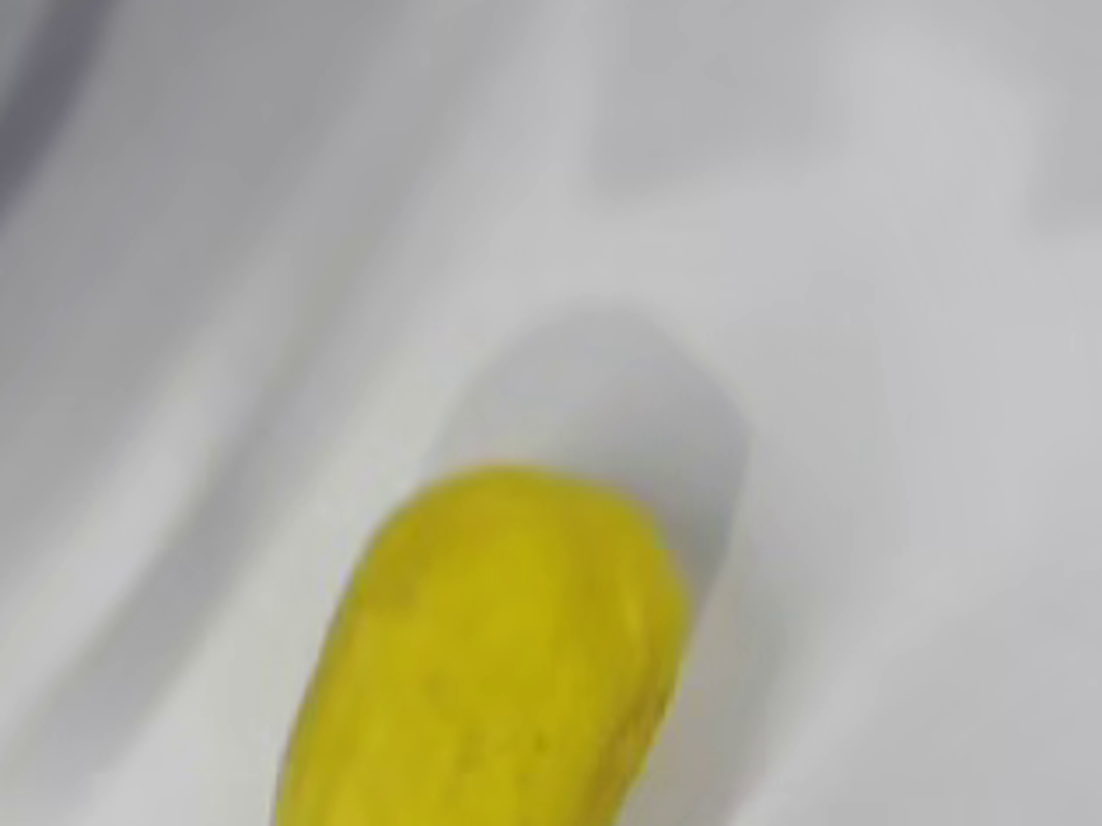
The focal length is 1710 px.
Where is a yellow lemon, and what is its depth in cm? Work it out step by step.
Location: (495, 673)
Endpoints: (320, 669), (619, 797)
Apparent size = √((619 − 320)² + (797 − 669)²) = 325 px
Actual size ≈ 3.8 cm
Depth = focal length × actual size ÷ apparent size = 1710 × 3.8 ÷ 325 = 20.0 cm
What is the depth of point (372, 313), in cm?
25.0
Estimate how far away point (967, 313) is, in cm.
23.5
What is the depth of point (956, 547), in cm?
23.4
